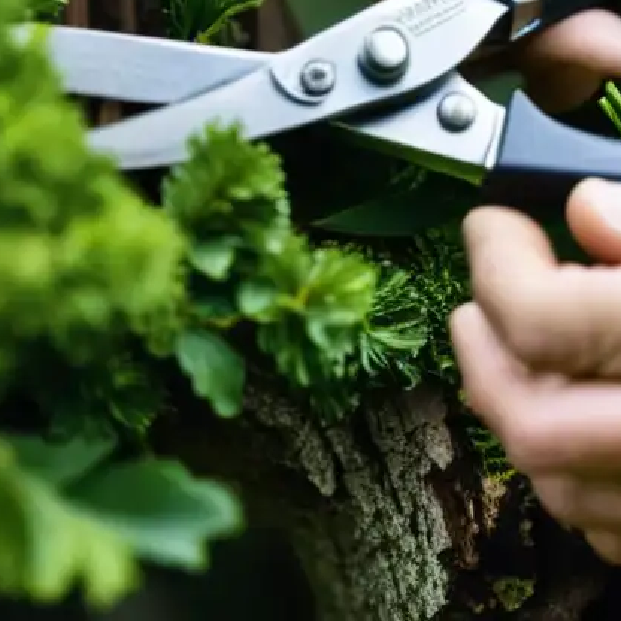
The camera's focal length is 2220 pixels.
Q1. Could you check if the stainless steel blade @ 324,73 is closer to the camera than 90 centimeters?
A) Yes
B) No
A1. A

Q2. Using depth, how far is the pruning shears @ 497,11 from the stainless steel blade @ 324,73?
A) 11.6 centimeters
B) 5.7 centimeters
A2. B

Q3. Under 100 centimeters from the camera, the pruning shears?
A) Yes
B) No
A3. A

Q4. When you look at this photo, can you tell me which of the two, the spot at pixel 63,258 or the spot at pixel 351,457, is positioned farther away from the camera that took it?
A) the spot at pixel 63,258
B) the spot at pixel 351,457
A4. B

Q5. Give me the depth of the spot at pixel 494,0.
A) 132.6 centimeters
B) 84.1 centimeters
C) 53.3 centimeters
A5. C

Q6. Tell me the distance between the spot at pixel 494,0 and the spot at pixel 217,448.
A) 12.4 centimeters
B) 20.4 centimeters
A6. A

Q7. From where this photo was taken, how far away is the spot at pixel 217,448?
A) 49.7 centimeters
B) 75.9 centimeters
C) 116.0 centimeters
A7. A

